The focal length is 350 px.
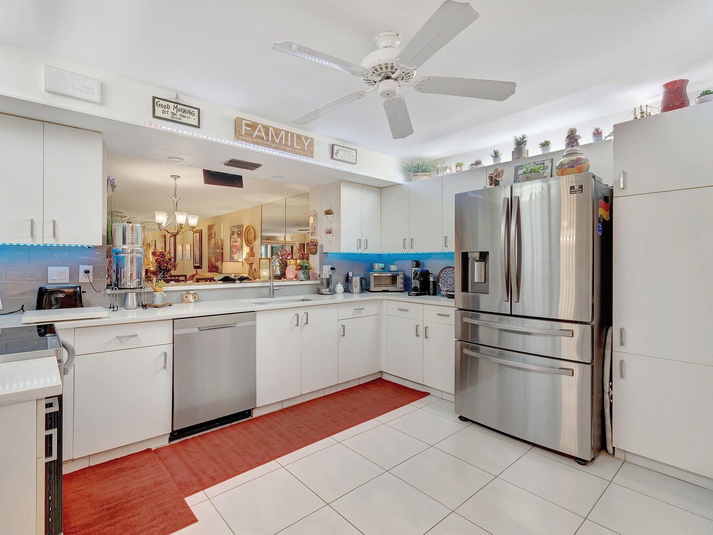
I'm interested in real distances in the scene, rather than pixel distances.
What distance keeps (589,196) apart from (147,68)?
288cm

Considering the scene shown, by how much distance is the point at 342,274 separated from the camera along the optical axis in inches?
173

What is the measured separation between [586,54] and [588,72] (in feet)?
0.83

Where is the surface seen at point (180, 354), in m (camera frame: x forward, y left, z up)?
(2.46, 1.24, -0.62)

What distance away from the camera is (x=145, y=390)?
7.59ft

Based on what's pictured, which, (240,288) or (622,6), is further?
(240,288)

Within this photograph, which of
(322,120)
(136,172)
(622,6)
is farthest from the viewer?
(136,172)

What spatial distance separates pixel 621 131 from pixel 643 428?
72.1 inches

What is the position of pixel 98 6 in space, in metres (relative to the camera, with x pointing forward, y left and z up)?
(1.69, 1.26, 1.27)

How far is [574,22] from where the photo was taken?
1.92m

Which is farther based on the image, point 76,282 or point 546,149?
point 546,149

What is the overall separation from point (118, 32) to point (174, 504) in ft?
8.29

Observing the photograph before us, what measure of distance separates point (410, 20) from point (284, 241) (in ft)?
11.7

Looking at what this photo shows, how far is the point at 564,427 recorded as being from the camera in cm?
232

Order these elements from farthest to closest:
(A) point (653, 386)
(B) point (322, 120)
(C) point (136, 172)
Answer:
(C) point (136, 172), (B) point (322, 120), (A) point (653, 386)

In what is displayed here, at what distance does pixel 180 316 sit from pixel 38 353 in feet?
4.13

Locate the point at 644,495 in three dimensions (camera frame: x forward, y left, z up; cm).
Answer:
(196, -156, -124)

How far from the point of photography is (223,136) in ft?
9.01

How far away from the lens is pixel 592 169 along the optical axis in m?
2.91

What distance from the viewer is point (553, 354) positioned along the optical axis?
237 centimetres

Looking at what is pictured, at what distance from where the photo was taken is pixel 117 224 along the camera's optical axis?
2.49m

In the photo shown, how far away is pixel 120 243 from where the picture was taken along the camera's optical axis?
2467 millimetres

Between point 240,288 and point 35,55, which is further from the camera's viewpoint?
point 240,288
